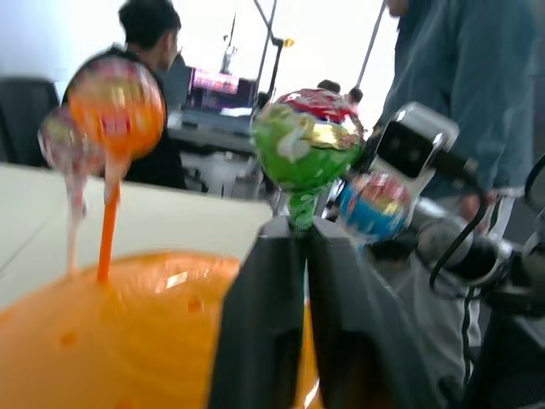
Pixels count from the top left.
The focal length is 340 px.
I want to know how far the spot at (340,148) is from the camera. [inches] roughly 3.3 inches
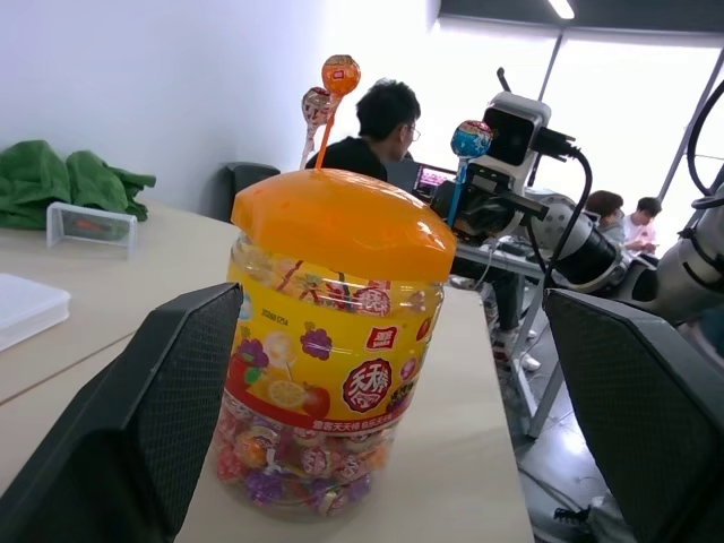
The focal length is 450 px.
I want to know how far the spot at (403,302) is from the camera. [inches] roughly 9.7 inches
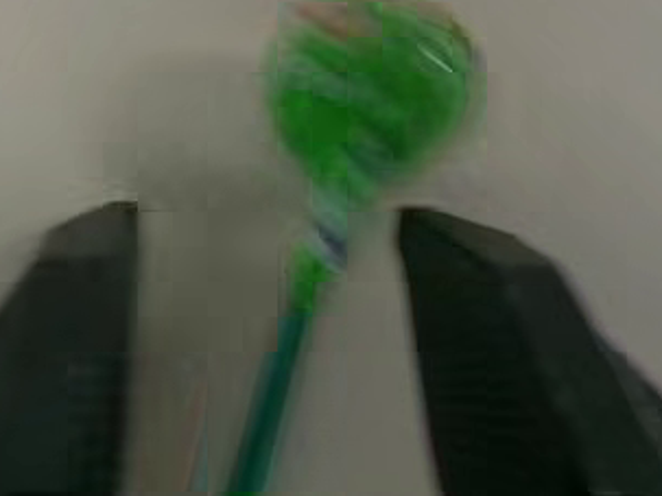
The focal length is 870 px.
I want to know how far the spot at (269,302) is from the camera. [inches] roughly 4.2 inches
